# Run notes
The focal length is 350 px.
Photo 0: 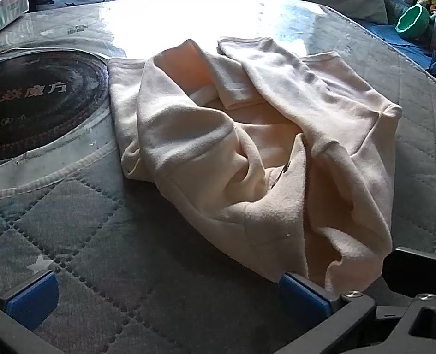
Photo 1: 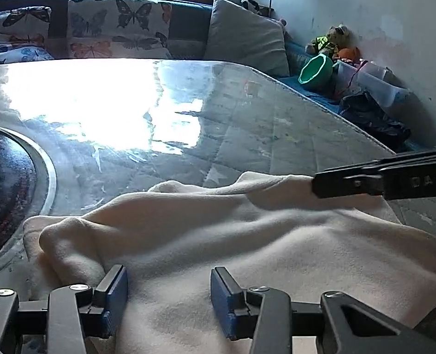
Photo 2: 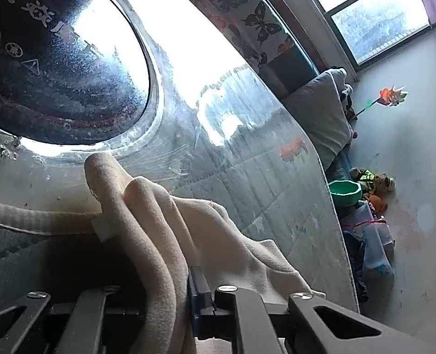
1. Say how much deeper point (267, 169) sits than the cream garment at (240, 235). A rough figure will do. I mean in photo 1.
5in
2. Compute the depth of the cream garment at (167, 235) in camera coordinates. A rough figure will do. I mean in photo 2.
5in
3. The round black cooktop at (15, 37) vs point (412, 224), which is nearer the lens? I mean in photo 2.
the round black cooktop at (15, 37)
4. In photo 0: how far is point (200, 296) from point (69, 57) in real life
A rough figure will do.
13in
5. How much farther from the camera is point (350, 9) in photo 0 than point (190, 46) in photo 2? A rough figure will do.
59in
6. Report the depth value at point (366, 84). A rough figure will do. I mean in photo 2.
114in
